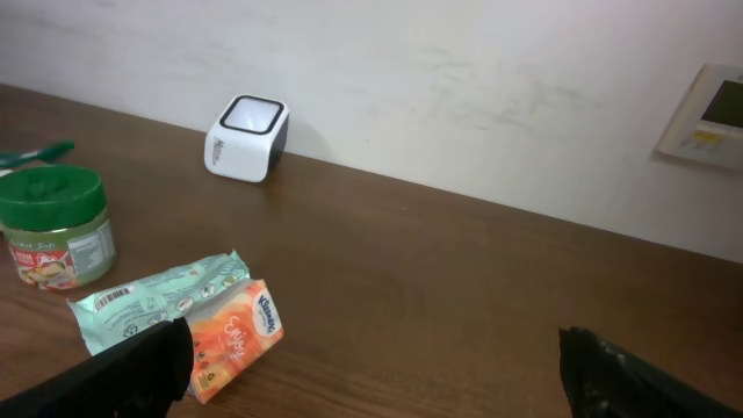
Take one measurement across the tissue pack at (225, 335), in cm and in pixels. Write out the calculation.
True size ≈ 5.3 cm
Opposite edges: (201, 307), (250, 364)
Size in the image = sqrt((250 - 201)^2 + (364 - 307)^2) = 75 px
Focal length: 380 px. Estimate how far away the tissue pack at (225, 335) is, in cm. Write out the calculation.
Distance = focal length * true size / size in the image = 380 * 5.3 / 75 = 26.9 cm
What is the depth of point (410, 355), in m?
0.315
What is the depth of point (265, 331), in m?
0.275
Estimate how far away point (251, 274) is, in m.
0.367
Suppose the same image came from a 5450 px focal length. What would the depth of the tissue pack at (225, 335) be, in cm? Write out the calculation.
Distance = focal length * true size / size in the image = 5450 * 5.3 / 75 = 385.1 cm
